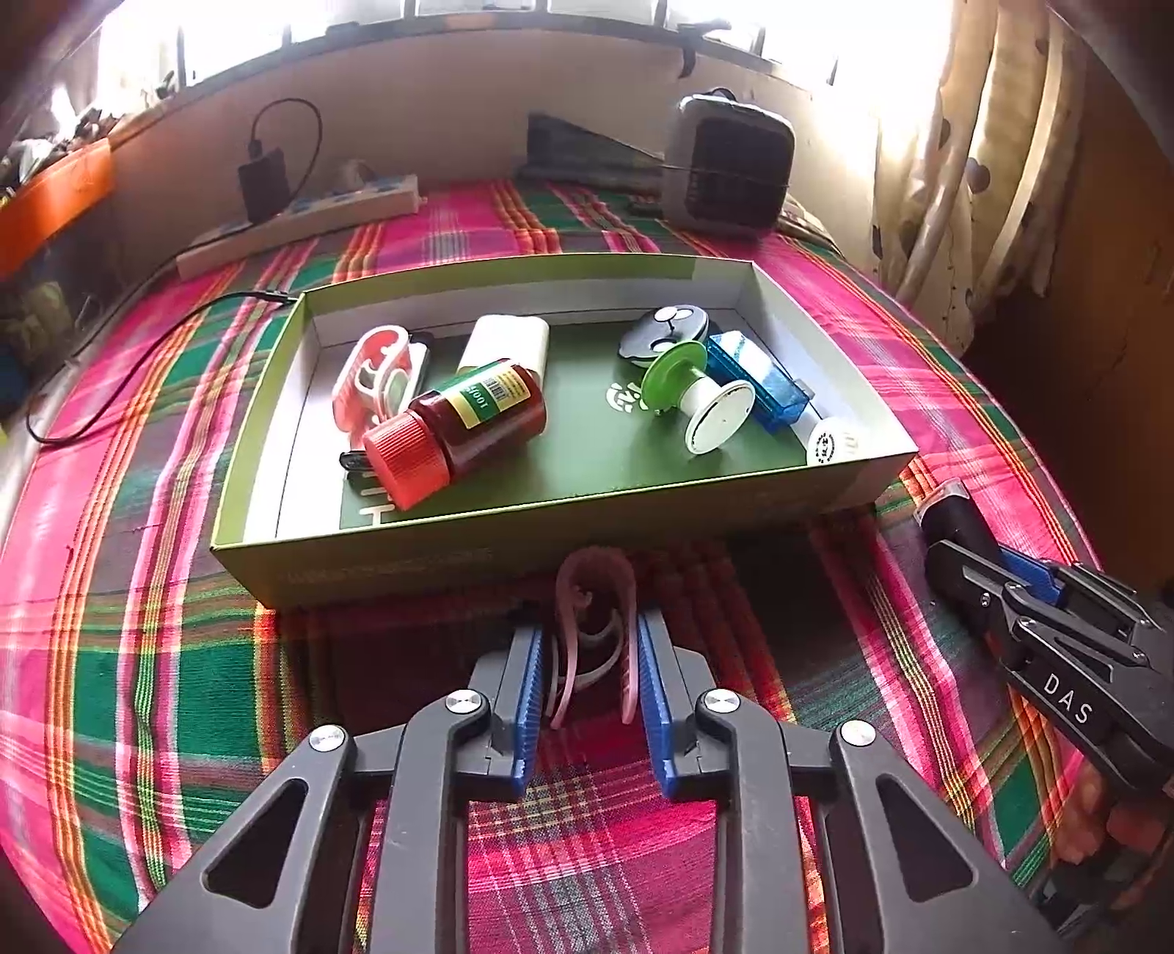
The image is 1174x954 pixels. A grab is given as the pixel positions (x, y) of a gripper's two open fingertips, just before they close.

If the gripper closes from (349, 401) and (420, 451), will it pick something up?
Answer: No

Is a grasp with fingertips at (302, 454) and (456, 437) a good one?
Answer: No

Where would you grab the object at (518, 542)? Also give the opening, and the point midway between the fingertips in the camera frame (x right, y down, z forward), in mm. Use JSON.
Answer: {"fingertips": [[327, 430], [440, 418]], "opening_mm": 46, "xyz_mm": [-78, -28, 158]}

